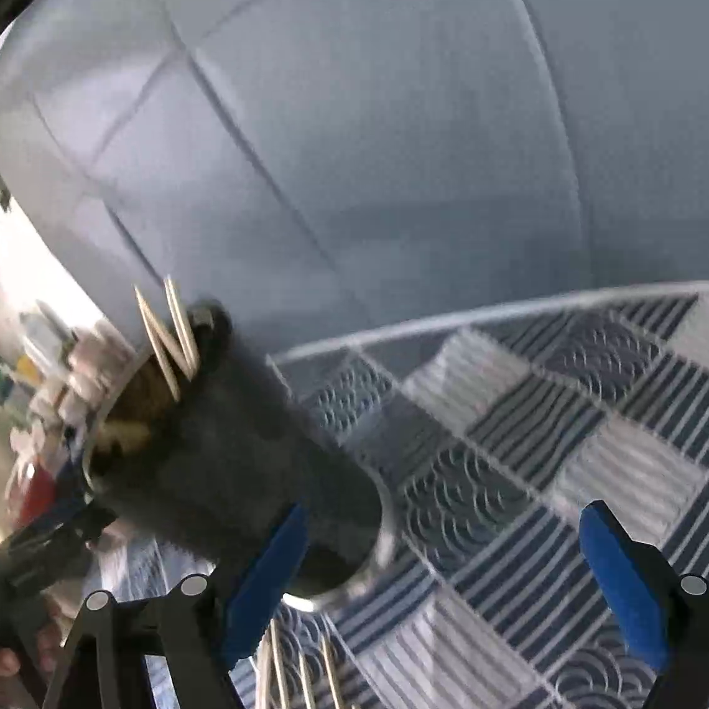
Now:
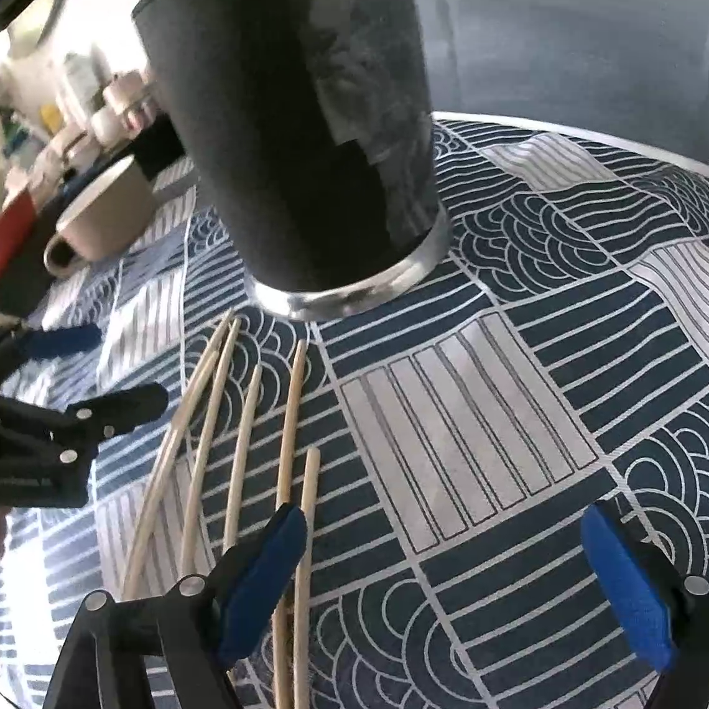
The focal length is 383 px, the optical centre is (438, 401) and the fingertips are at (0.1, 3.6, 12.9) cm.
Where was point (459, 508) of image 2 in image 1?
out of view
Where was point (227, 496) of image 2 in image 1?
out of view
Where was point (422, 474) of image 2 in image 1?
out of view
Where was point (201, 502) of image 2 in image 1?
out of view
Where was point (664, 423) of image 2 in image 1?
[585, 639]
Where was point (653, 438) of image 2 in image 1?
[578, 653]
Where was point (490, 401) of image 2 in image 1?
[455, 661]
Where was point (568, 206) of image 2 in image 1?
[486, 438]
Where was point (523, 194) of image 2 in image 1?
[447, 447]
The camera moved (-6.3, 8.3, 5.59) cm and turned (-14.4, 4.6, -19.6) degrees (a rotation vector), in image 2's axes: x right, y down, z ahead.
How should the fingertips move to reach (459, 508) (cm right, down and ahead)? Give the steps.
In image 1: out of view, so can't triangulate
Depth ≈ 12.2 cm
Right of the camera = (x − centre x) × depth ÷ focal length = (459 − 438) × 12.2 ÷ 383 = 0.7 cm
Down from the camera = (y − centre y) × depth ÷ focal length = (508 − 401) × 12.2 ÷ 383 = 3.4 cm
From the fingertips = (right, down, depth) − fingertips = (0.7, 3.4, 12.2) − (0.1, 3.6, 12.9) = (0.6, -0.2, -0.7) cm
Is that point where the fingertips would close? yes
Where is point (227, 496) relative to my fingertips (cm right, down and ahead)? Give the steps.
In image 1: out of view, so can't triangulate
Depth ≈ 12.9 cm
Right of the camera ≈ -8.2 cm
Down from the camera ≈ 3.7 cm
From the fingertips = (right, down, depth) − fingertips = (-8.2, 3.7, 12.9) − (0.1, 3.6, 12.9) = (-8.3, 0.1, 0.0) cm
Is that point where the fingertips would close? no
